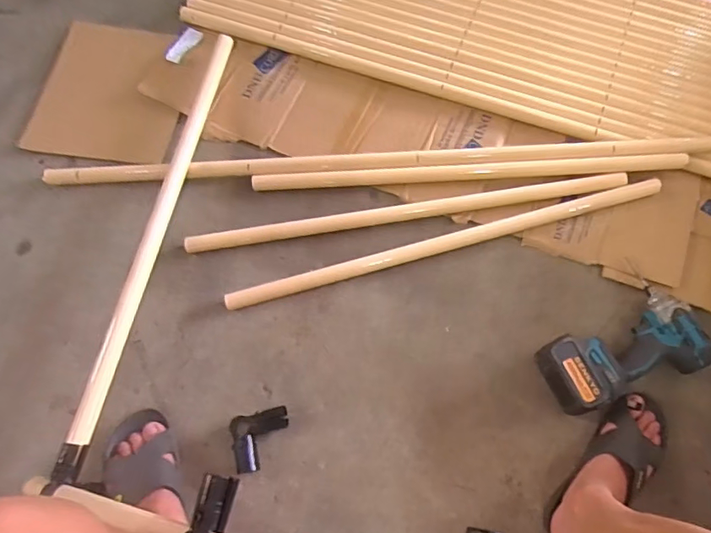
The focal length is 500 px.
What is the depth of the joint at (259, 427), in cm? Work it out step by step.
Edges: (256, 411), (256, 471)
Actual size ≈ 8.9 cm
Size in pixels = 471 - 411 = 60 px
Depth = focal length * actual size / size in pixels = 500 * 8.9 / 60 = 74.2 cm
